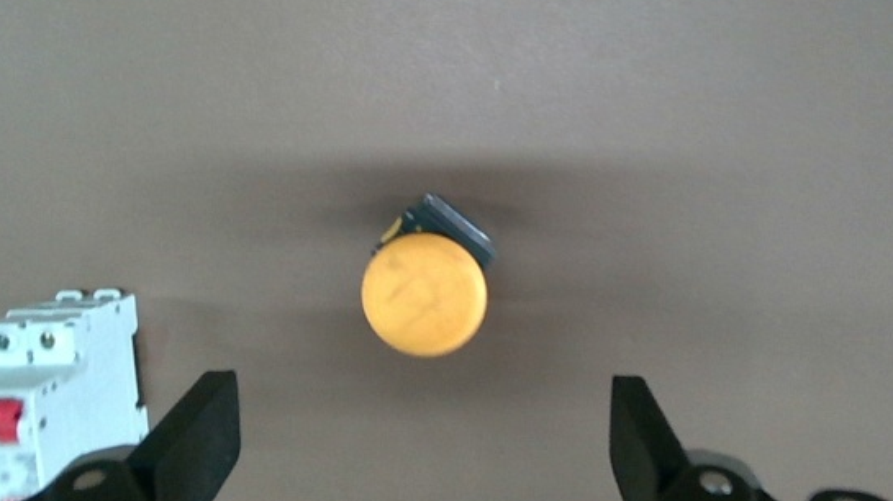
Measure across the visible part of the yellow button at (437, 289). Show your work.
Actual span: about 4.1 cm
Opposite edges: (379, 243), (481, 324)
Span in the image = sqrt((481 - 379)^2 + (324 - 243)^2) = 130 px
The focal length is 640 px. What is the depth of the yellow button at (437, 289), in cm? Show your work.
Depth = focal length * actual span / span in the image = 640 * 4.1 / 130 = 20.2 cm
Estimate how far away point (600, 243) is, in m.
0.272
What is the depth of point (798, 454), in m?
0.279
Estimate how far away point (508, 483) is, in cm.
28.3
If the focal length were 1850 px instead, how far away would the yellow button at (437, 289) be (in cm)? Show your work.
Depth = focal length * actual span / span in the image = 1850 * 4.1 / 130 = 58.3 cm
